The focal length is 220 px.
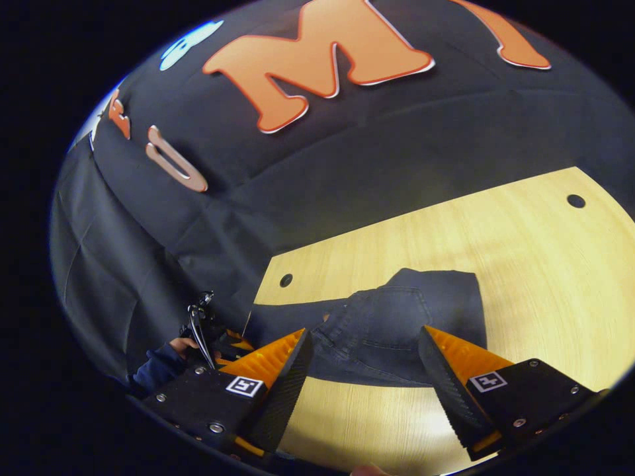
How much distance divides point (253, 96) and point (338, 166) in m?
0.263

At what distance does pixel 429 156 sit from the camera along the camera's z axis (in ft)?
1.257

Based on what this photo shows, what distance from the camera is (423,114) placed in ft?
0.989

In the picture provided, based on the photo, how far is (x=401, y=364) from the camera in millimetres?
261

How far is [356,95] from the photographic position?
11.71 inches

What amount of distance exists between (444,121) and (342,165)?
0.822 ft

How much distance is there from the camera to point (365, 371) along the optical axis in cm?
28.1

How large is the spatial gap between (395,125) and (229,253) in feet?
2.558

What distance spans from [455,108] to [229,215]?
0.711m

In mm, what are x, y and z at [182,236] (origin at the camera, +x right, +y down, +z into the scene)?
(-578, -12, 764)

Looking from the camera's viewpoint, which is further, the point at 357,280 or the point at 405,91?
the point at 357,280

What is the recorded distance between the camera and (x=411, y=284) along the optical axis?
35.2 centimetres

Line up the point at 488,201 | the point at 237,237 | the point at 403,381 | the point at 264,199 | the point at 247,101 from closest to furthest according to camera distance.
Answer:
the point at 403,381
the point at 247,101
the point at 488,201
the point at 264,199
the point at 237,237

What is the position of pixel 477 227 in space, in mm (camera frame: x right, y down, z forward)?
(350, -31, 372)

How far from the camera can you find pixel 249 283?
956mm

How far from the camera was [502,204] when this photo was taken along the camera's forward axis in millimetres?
360
